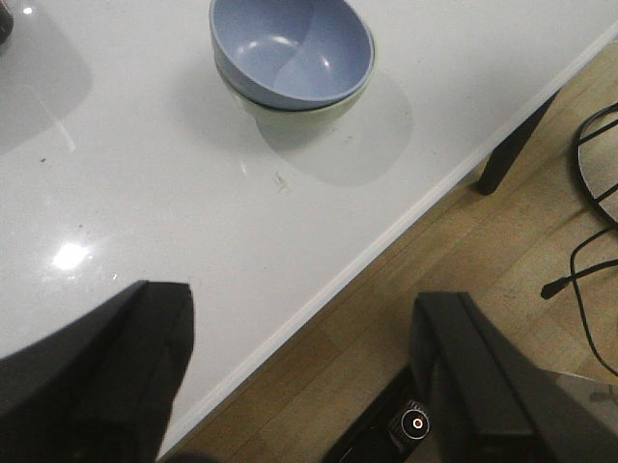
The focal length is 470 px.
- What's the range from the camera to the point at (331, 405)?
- 104.4cm.
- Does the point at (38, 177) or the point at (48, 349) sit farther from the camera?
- The point at (38, 177).
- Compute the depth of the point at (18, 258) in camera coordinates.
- 36.4cm.
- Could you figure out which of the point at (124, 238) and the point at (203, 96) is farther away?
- The point at (203, 96).
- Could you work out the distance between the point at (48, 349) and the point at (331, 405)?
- 105.1cm.
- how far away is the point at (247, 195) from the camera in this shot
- 39.2cm.
